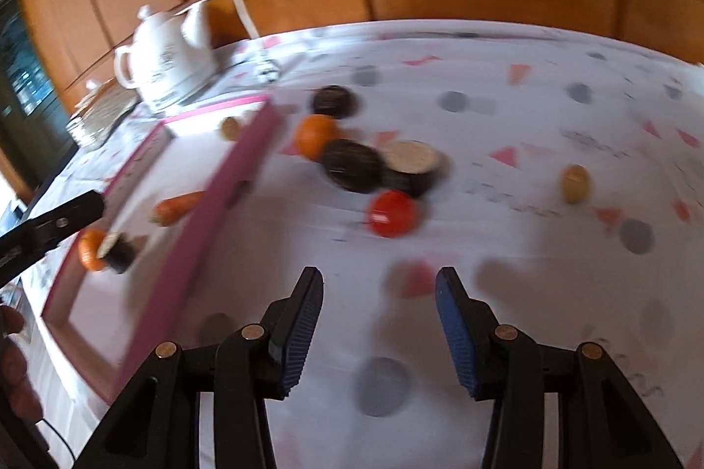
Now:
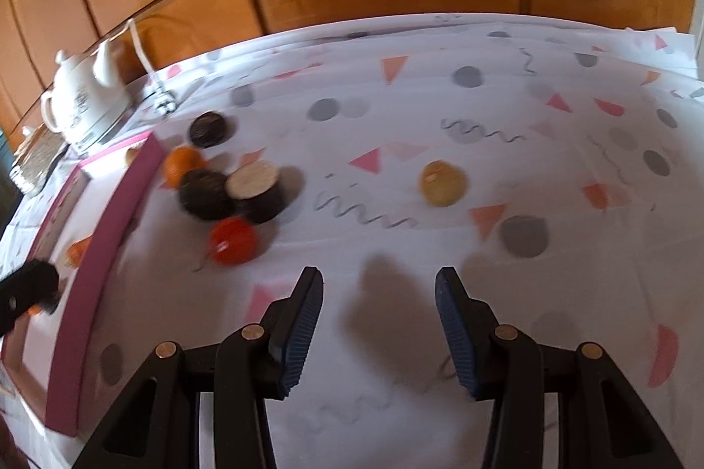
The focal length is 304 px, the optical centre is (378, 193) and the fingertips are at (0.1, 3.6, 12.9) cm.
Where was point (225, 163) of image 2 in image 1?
[358, 138]
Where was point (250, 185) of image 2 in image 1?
[407, 161]
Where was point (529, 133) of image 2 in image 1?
[631, 152]
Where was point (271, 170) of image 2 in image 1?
[425, 150]
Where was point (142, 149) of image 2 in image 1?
[259, 112]
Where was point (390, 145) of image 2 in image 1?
[523, 145]
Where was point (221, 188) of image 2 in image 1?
[374, 161]
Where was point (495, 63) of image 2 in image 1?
[601, 84]
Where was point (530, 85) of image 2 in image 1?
[630, 109]
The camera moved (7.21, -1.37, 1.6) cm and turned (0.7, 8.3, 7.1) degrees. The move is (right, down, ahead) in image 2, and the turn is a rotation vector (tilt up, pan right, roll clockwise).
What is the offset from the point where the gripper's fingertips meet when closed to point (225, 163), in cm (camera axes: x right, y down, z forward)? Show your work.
In image 1: (358, 138)
Lens distortion: too large to triangulate
Depth ≈ 24.2 cm
Right of the camera ≈ -13.4 cm
Down from the camera ≈ -2.6 cm
From the fingertips = (right, down, depth) - fingertips = (-13.4, -2.6, 24.2) - (0.1, 3.6, 12.9) = (-13.5, -6.2, 11.3) cm
Between the fingers? no
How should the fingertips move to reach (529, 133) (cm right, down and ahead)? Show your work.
In image 1: (631, 152)
Lens distortion: too large to triangulate
Depth ≈ 21.8 cm
Right of the camera ≈ 12.1 cm
Down from the camera ≈ -4.8 cm
From the fingertips = (right, down, depth) - fingertips = (12.1, -4.8, 21.8) - (0.1, 3.6, 12.9) = (12.0, -8.4, 8.9) cm
Between the fingers? no
